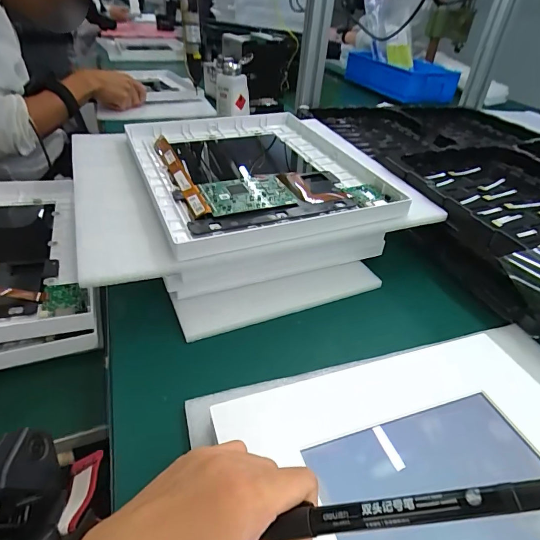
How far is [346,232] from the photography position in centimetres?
39.4

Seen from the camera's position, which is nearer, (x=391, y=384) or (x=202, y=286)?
(x=391, y=384)

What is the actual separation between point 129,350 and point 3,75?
25.19 inches

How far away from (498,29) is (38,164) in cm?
106.4

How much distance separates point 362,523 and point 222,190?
1.084ft

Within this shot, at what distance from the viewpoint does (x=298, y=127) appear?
2.003ft

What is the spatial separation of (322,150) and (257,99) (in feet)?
1.841

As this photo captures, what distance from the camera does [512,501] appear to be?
14.1 cm

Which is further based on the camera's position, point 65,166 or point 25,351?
point 65,166

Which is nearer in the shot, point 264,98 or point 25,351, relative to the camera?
point 25,351

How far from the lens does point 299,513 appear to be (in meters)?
0.175

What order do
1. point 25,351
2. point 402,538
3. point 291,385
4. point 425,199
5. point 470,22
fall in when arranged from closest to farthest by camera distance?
point 402,538 → point 291,385 → point 25,351 → point 425,199 → point 470,22

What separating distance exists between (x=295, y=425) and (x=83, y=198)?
0.309m

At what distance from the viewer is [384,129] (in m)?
0.820

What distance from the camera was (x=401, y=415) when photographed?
283 millimetres

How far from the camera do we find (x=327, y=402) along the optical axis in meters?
0.280

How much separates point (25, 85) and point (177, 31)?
1306 mm

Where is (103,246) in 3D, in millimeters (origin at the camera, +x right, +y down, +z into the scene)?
(-147, -21, 346)

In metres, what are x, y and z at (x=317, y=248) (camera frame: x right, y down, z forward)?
(0.049, -0.023, 0.400)

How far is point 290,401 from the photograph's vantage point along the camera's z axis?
281 mm

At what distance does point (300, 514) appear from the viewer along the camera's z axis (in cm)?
17.5

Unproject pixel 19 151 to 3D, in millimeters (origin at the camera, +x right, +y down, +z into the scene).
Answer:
(-477, -226, 747)

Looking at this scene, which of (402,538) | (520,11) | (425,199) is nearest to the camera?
(402,538)
